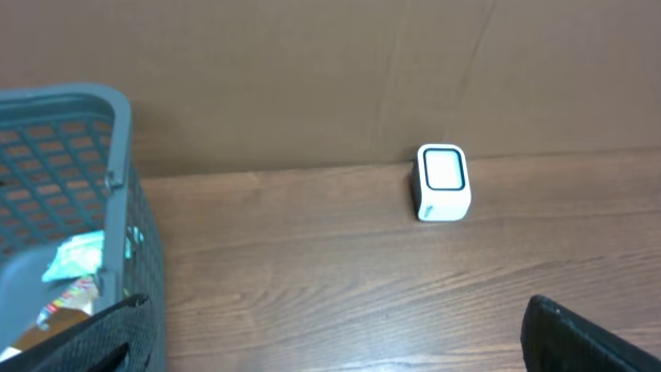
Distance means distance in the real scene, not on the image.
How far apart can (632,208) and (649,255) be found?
11.2 centimetres

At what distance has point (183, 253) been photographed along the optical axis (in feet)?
1.91

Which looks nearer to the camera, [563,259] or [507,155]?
[563,259]

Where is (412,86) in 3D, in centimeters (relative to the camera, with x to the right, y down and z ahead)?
(14.4, -17.4, 61.2)

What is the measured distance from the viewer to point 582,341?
2.70 inches

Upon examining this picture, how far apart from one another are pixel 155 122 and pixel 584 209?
0.83 m

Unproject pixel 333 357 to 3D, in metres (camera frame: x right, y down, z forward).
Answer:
(0.004, 0.244, 0.492)

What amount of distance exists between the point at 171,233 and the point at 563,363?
0.63m

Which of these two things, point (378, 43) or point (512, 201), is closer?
point (378, 43)

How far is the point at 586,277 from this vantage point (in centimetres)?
59.2

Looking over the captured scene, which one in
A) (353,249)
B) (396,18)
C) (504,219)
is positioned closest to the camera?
(396,18)

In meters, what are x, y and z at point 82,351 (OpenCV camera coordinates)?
(-0.050, 0.033, 0.069)

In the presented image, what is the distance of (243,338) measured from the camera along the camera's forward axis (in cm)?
50.2

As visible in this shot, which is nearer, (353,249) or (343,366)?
(343,366)

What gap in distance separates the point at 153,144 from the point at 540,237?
2.421 feet

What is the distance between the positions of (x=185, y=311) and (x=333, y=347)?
0.745 ft

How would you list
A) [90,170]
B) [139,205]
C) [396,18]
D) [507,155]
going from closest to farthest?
1. [139,205]
2. [90,170]
3. [396,18]
4. [507,155]

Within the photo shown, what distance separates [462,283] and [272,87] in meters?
0.45

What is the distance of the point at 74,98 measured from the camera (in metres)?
0.40

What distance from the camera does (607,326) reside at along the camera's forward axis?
0.54 metres

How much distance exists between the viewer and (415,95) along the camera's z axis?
2.054ft

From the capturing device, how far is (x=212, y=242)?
600mm

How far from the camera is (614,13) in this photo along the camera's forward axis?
21.59 inches
